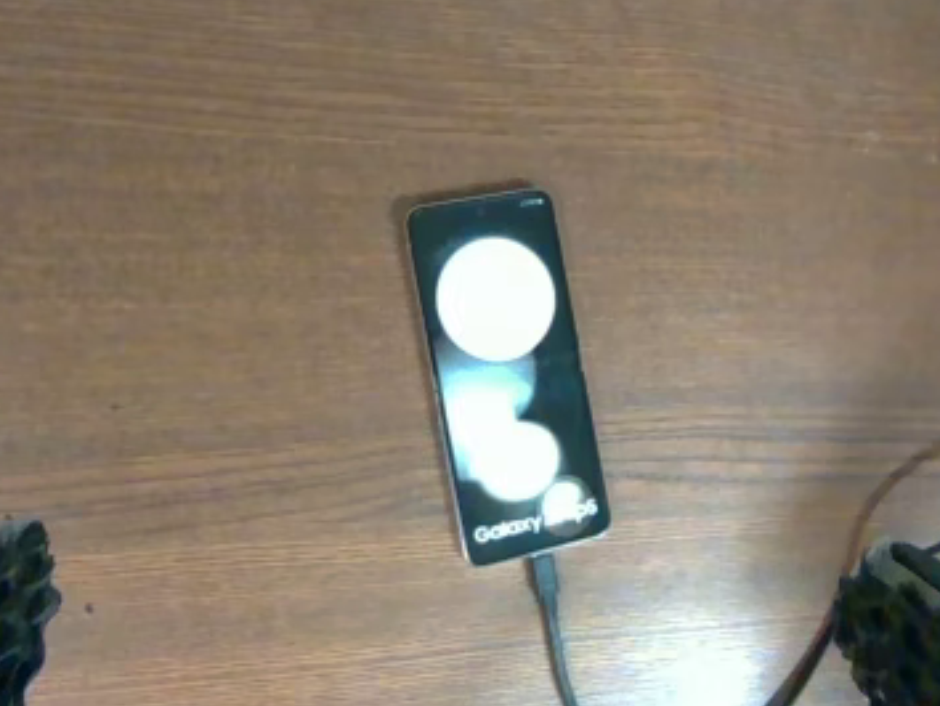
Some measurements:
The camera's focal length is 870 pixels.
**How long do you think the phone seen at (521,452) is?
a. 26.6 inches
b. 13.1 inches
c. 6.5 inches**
c

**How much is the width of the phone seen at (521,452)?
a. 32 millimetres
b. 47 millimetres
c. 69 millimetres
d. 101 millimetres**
c

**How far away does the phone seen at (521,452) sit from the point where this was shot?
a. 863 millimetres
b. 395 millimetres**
b

